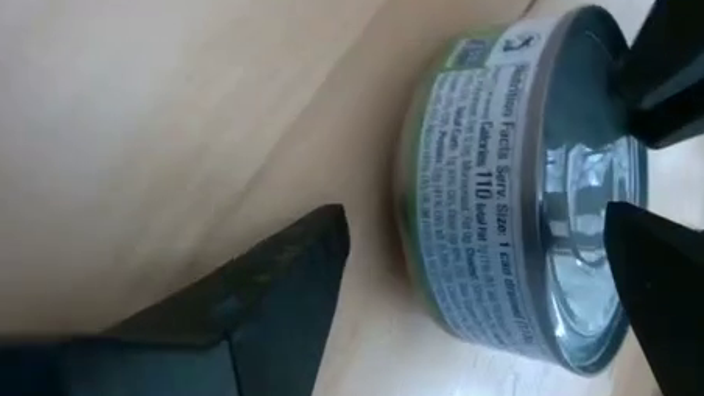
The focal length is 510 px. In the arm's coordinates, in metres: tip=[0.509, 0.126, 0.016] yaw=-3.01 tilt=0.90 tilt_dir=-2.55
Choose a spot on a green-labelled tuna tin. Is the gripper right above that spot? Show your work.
Green-labelled tuna tin: at (519, 161)
Where the gripper would land: (467, 235)
Error right in the picture: about -0.006 m (measured parallel to the ground, though from here the point appears right of the landing spot)
Error up in the picture: about 0.016 m
Picture right, in the arm's axes = (cos(yaw), sin(yaw)) = (cos(-3.01), sin(-3.01)) = (-0.991, -0.131)
Picture up, in the arm's axes = (-sin(yaw), cos(yaw)) = (0.131, -0.991)
Move = error right * picture right + error up * picture up = -0.006 * (-0.991, -0.131) + 0.016 * (0.131, -0.991) = (0.008, -0.015) m
Goal = tip + move = (0.509, 0.126) + (0.008, -0.015) = (0.517, 0.111) m
Length of the move = sqrt(0.008^2 + (-0.015)^2) = 0.017 m
Lined up (within 0.02 m)? 0.017 < 0.02, so yes
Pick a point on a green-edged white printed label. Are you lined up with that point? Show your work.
Green-edged white printed label: at (471, 148)
Where the gripper would land: (467, 235)
Error right in the picture: about -0.009 m
Error up in the picture: about 0.018 m
Picture right, in the arm's axes = (cos(yaw), sin(yaw)) = (cos(-3.01), sin(-3.01)) = (-0.991, -0.131)
Picture up, in the arm's axes = (-sin(yaw), cos(yaw)) = (0.131, -0.991)
Move = error right * picture right + error up * picture up = -0.009 * (-0.991, -0.131) + 0.018 * (0.131, -0.991) = (0.011, -0.017) m
Goal = tip + move = (0.509, 0.126) + (0.011, -0.017) = (0.520, 0.109) m
Length of the move = sqrt(0.011^2 + (-0.017)^2) = 0.02025 m
Lined up (within 0.02 m)? 0.02025 >= 0.02, so no
